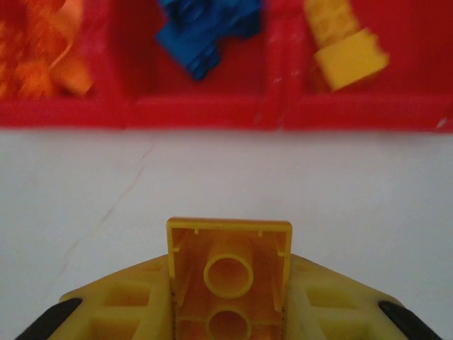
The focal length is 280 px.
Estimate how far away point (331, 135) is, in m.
0.222
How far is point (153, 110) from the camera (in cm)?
20.3
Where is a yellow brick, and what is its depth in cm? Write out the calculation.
Position in the image: (354, 58)
Edge pixels: (323, 72), (379, 47)
Apparent size = √((379 − 323)² + (72 − 47)²) = 61 px
True size ≈ 4.2 cm
Distance = focal length × true size / apparent size = 280 × 4.2 / 61 = 19.3 cm
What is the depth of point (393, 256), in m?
0.204
